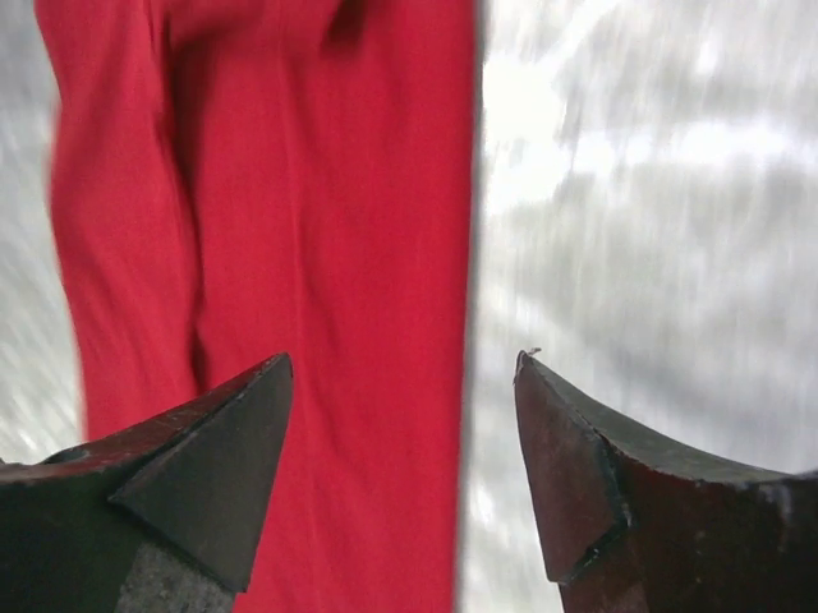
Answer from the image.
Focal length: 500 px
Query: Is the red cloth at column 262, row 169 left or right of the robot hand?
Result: left
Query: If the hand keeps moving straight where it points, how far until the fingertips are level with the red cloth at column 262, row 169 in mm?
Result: 130 mm
